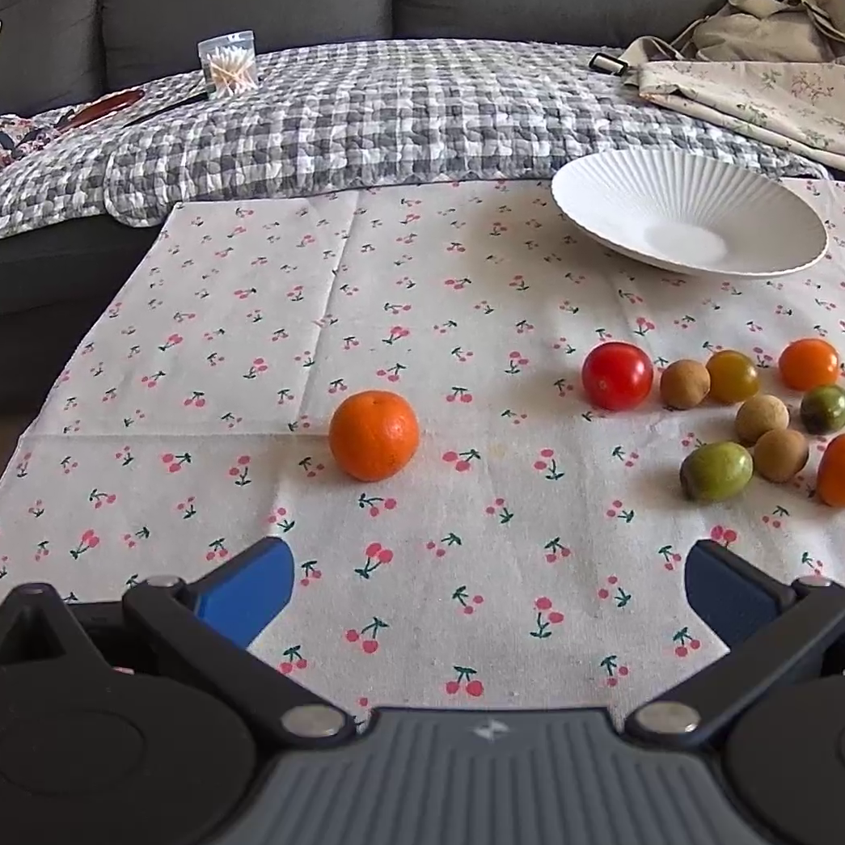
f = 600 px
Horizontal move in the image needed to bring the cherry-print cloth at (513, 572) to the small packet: left.
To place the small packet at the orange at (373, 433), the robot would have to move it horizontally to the right in the image.
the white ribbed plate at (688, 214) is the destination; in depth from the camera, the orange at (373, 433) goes farther
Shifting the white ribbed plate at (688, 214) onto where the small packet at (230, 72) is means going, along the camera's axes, 47.9 cm to the left, 24.2 cm up and 13.6 cm forward.
